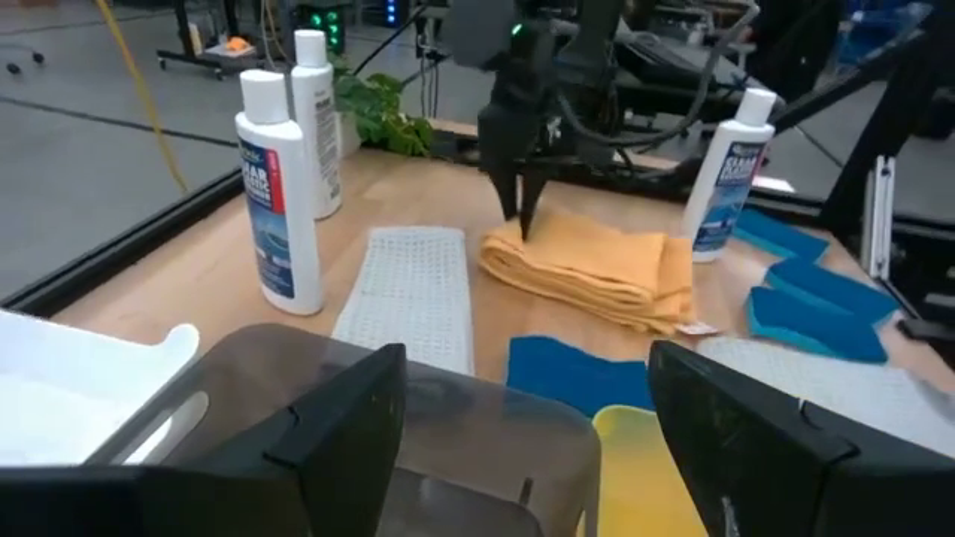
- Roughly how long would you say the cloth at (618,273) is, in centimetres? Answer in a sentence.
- Based on the photo, the length of the cloth at (618,273) is estimated at 19.1 centimetres.
